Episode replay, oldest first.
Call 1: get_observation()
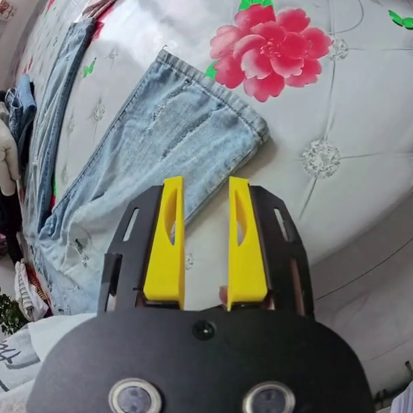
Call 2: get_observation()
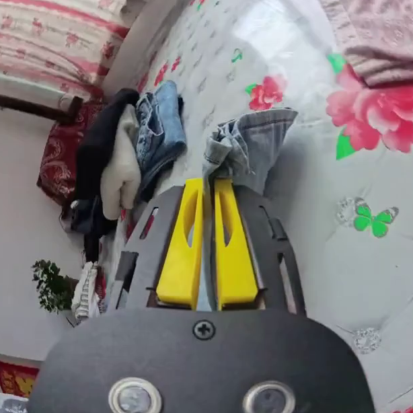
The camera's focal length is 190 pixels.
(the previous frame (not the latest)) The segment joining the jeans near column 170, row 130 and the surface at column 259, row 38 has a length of 0.158 m.
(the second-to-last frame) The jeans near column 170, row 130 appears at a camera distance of 0.218 m.
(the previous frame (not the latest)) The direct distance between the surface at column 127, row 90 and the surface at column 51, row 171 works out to 0.348 m.
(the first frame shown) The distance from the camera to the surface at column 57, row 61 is 0.369 m.
